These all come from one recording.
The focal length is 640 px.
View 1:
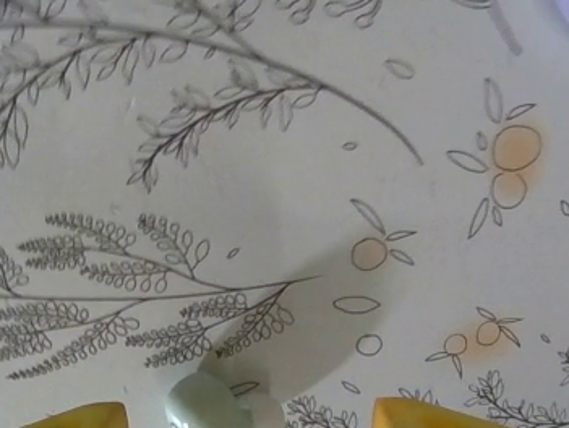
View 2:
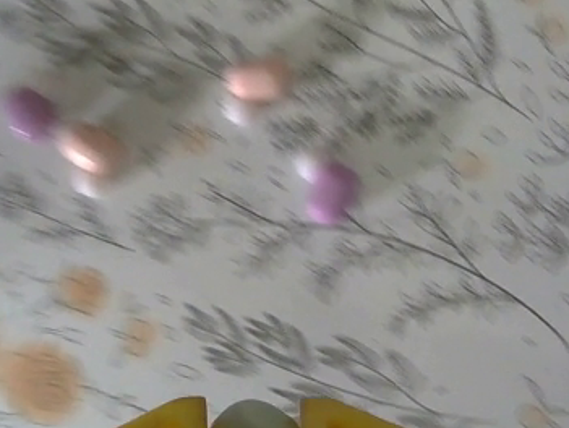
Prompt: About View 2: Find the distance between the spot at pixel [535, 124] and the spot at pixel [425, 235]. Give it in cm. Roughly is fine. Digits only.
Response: 5

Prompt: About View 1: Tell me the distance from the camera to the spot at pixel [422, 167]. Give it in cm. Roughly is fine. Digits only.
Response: 14

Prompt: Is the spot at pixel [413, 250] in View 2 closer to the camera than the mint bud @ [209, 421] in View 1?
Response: nope

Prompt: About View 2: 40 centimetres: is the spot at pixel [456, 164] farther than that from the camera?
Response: nope

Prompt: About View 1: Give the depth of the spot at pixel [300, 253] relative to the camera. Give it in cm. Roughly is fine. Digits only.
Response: 14

